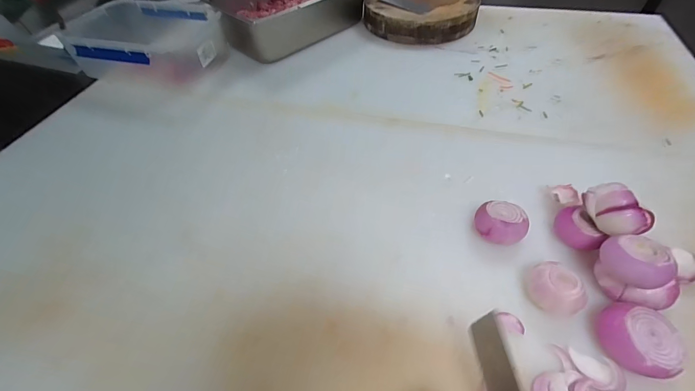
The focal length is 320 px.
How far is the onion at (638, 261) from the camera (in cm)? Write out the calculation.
Edges: (600, 247), (677, 275)
True size ≈ 12.3 cm
Size in the image = √((677 − 600)² + (275 − 247)²) = 82 px
Distance = focal length × true size / size in the image = 320 × 12.3 / 82 = 48.0 cm
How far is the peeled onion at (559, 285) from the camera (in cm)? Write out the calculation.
Edges: (524, 288), (585, 288)
True size ≈ 9.6 cm
Size in the image = 585 − 524 = 61 px
Distance = focal length × true size / size in the image = 320 × 9.6 / 61 = 50.4 cm
